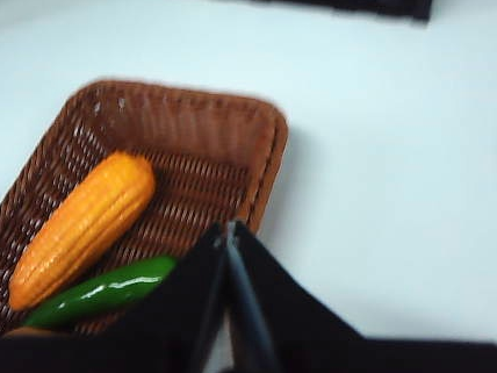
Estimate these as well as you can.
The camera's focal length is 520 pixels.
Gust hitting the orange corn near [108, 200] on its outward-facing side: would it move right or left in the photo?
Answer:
right
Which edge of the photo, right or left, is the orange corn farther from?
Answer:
right
